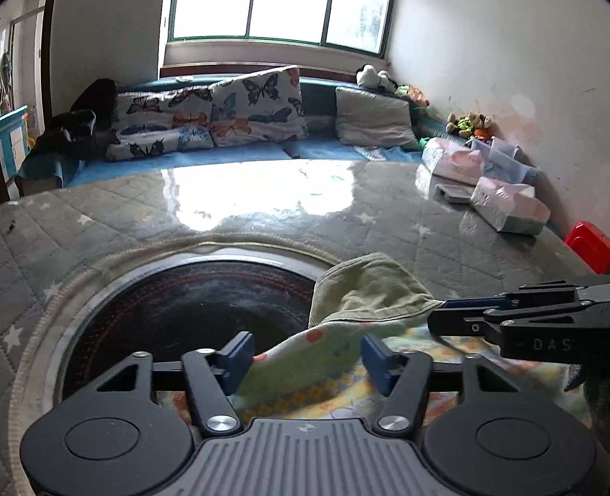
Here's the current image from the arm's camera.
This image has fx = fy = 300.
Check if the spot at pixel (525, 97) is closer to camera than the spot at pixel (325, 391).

No.

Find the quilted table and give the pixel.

(406, 242)

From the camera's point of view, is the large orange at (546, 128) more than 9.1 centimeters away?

No large orange visible.

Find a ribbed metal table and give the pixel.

Not visible.

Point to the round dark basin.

(179, 306)

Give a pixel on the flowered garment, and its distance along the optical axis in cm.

(326, 369), 15.7 centimeters

